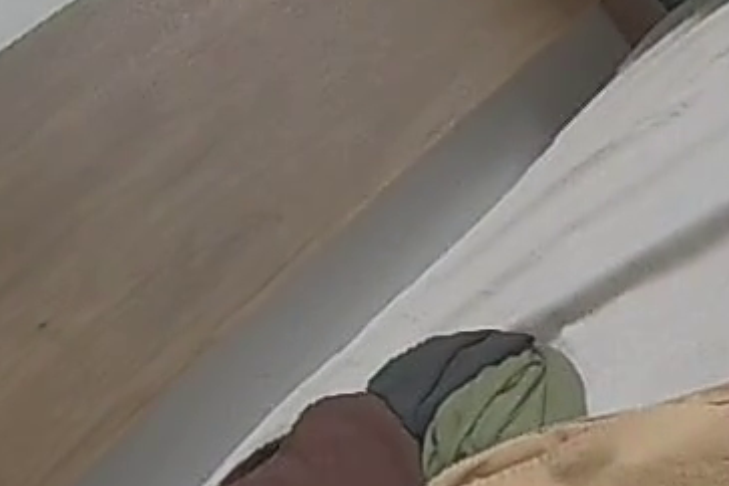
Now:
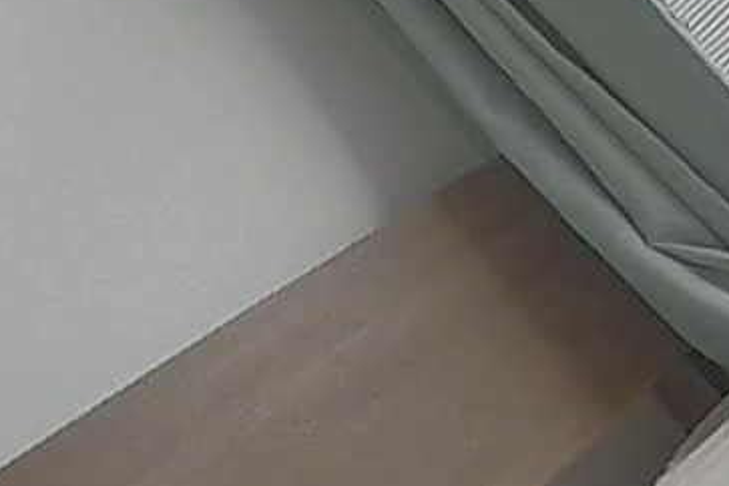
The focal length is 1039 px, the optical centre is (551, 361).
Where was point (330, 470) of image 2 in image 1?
[302, 62]
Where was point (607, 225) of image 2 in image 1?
out of view
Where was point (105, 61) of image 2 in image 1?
out of view
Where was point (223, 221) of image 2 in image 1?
out of view
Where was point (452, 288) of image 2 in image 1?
out of view
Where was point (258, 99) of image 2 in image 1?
out of view
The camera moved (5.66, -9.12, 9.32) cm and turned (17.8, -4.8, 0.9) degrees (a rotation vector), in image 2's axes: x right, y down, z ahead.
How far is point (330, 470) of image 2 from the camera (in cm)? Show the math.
Match in image 1: (302, 62)
Lens distortion: too large to triangulate
Depth ≈ 117.1 cm
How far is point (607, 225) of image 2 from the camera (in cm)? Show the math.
Match in image 1: out of view, so can't triangulate
Depth ≈ 131.3 cm
